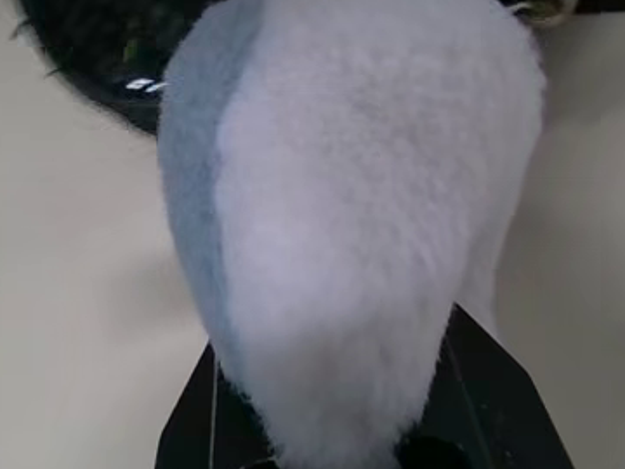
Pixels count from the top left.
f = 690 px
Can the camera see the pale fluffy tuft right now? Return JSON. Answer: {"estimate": true}
